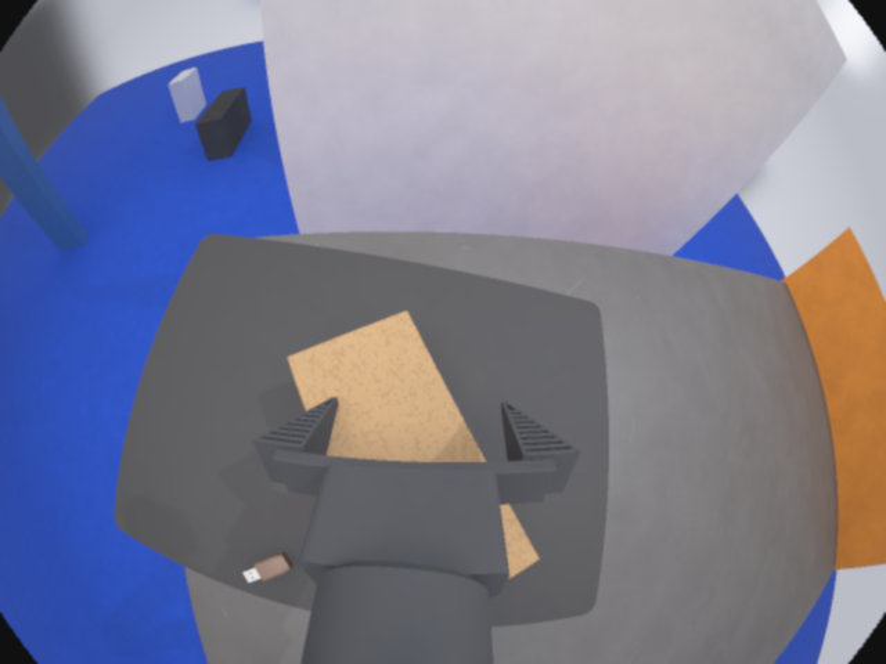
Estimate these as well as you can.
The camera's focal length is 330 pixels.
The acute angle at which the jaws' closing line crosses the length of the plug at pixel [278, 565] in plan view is 33°.
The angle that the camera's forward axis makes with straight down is 26°.
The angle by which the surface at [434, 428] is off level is 0°.
